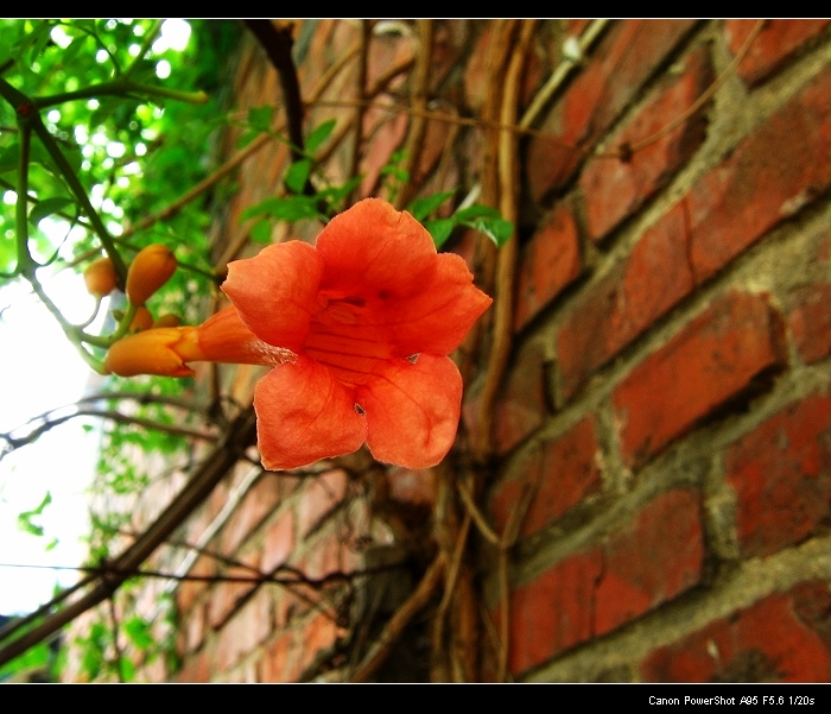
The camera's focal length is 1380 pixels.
What depth would a depth sensor at the camera report for the red brick seen at (608, 582)? The red brick seen at (608, 582) sits about 0.919 meters away.
